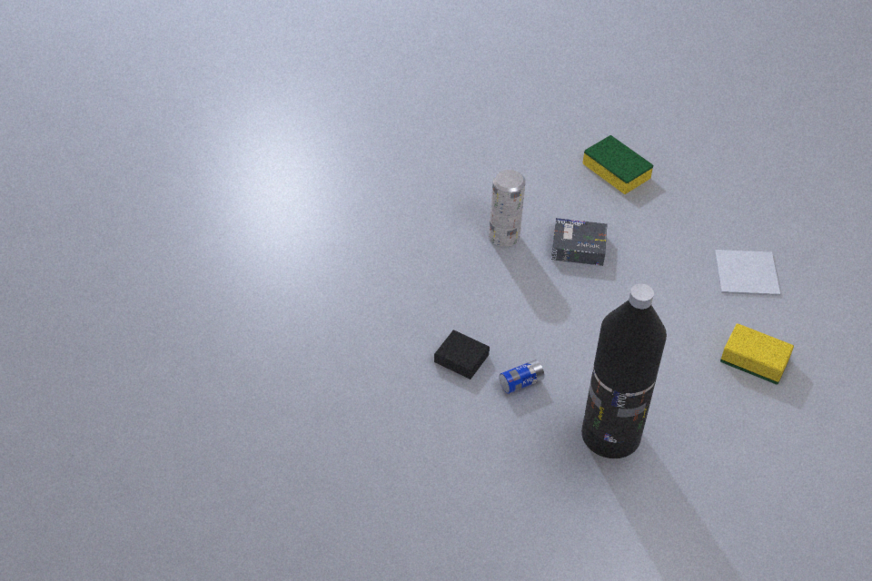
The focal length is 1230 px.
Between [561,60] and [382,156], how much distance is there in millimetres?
454

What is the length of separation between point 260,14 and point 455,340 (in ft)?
3.15

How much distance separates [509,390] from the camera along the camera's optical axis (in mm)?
1856

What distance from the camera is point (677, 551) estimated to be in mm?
1694

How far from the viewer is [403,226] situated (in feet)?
6.92

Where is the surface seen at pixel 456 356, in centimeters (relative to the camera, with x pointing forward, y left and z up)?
(189.0, -3.1, -10.1)

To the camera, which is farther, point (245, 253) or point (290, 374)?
point (245, 253)

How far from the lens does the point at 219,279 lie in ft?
6.62

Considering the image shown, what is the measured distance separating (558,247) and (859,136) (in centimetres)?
67.6

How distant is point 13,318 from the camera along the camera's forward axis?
6.395ft

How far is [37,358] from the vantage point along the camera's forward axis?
1.90 meters

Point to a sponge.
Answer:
(618, 164)

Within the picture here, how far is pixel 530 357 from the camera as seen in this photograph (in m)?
1.92

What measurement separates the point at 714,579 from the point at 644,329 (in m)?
0.36

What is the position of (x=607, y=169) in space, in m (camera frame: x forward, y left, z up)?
(2.179, -0.302, 0.214)

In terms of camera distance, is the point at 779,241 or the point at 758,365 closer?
the point at 758,365

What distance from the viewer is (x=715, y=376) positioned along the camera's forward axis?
1904 millimetres
